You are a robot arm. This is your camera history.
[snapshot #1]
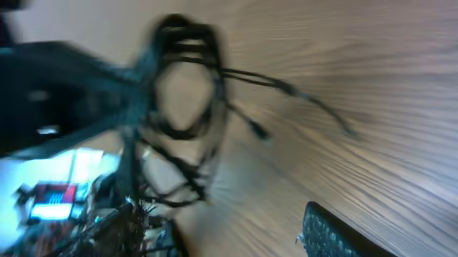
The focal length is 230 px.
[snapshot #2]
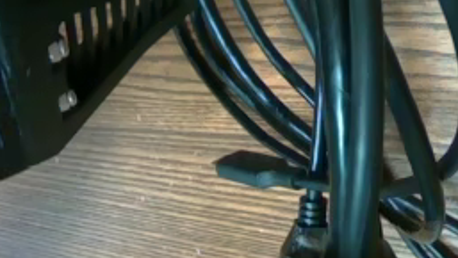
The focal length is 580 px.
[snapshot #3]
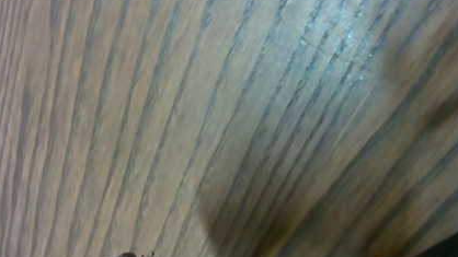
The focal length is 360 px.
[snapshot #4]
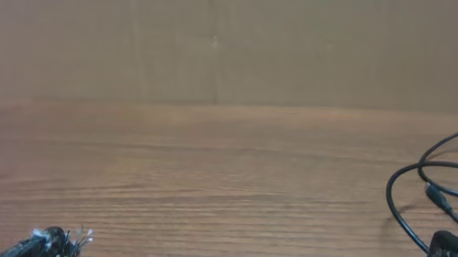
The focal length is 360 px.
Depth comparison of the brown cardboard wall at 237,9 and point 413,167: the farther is the brown cardboard wall at 237,9.
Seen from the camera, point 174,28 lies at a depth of 61.8 centimeters.
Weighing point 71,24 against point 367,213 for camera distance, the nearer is point 367,213.
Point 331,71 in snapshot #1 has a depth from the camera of 30.4 centimeters.
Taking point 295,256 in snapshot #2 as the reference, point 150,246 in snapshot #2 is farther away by 23.0 centimeters.
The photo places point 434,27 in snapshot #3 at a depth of 8.5 centimeters.
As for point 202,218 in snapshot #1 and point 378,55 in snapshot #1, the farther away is point 202,218 in snapshot #1.
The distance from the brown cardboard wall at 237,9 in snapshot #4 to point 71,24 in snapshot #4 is 30.9 centimeters.
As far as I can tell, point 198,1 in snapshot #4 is 59.0 centimeters from the camera.
